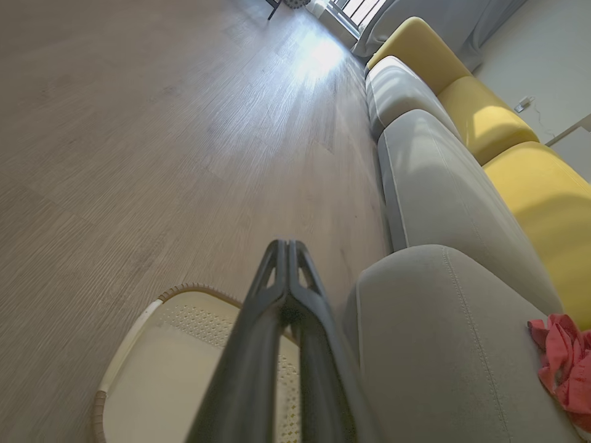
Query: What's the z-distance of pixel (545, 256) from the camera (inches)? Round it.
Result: Estimated at 48 in.
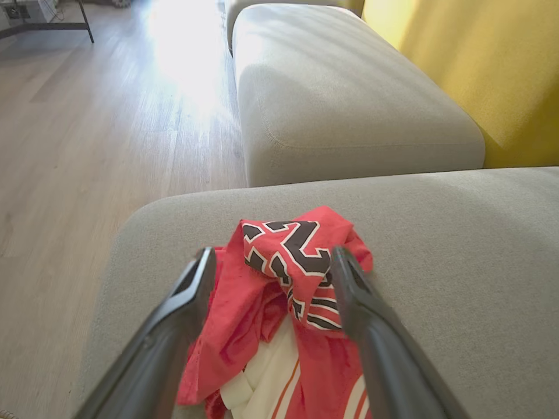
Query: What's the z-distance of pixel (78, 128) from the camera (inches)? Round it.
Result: Estimated at 47 in.
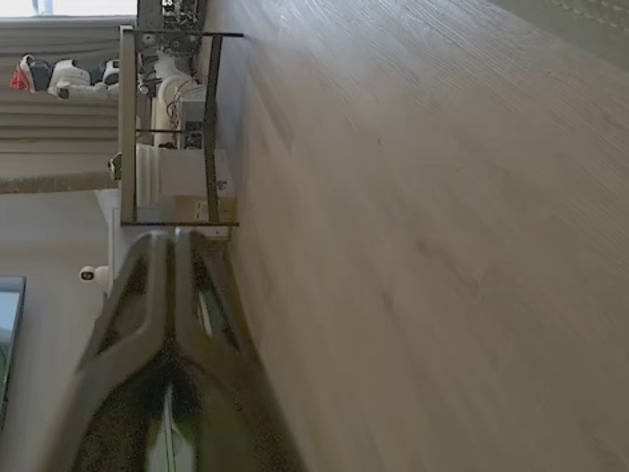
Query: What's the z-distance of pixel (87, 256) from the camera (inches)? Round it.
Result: Estimated at 117 in.
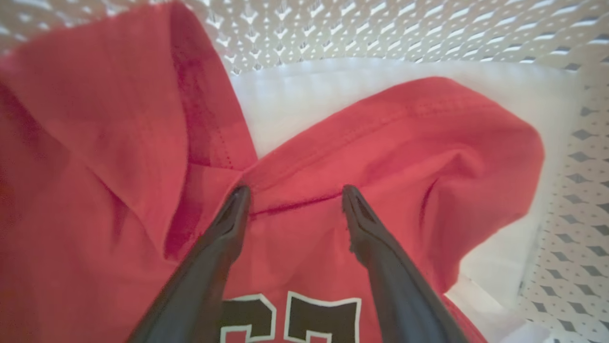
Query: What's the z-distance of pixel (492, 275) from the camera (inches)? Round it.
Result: Estimated at 6 in.
